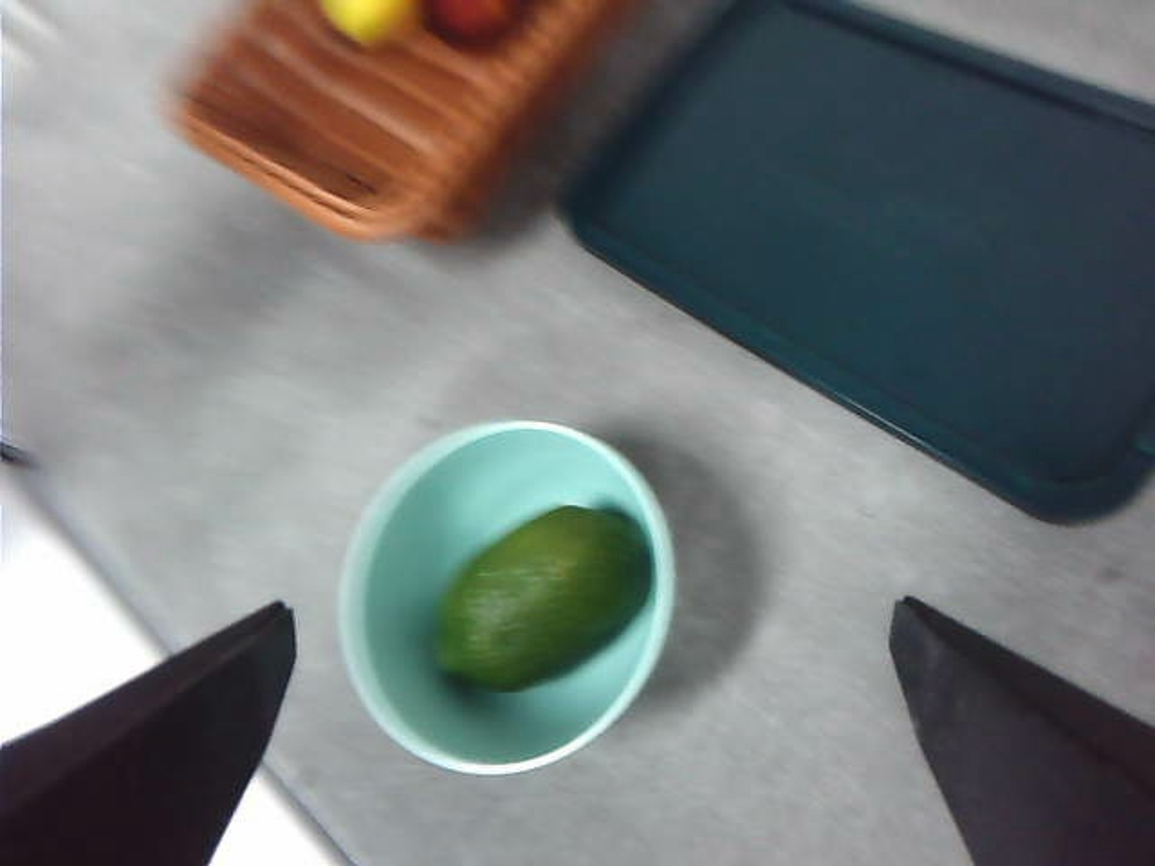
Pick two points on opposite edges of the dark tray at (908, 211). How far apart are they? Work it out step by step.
True size ≈ 16.3 cm
Edges: (825, 390), (1016, 61)
Size in pixels = sqrt((1016 - 825)^2 + (390 - 61)^2) = 380 px
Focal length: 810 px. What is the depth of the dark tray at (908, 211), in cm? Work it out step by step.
Depth = focal length * true size / size in pixels = 810 * 16.3 / 380 = 34.7 cm
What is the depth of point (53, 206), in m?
0.520
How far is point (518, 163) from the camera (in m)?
0.411
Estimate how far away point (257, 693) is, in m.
0.111
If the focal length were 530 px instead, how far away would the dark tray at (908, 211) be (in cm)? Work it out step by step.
Depth = focal length * true size / size in pixels = 530 * 16.3 / 380 = 22.7 cm
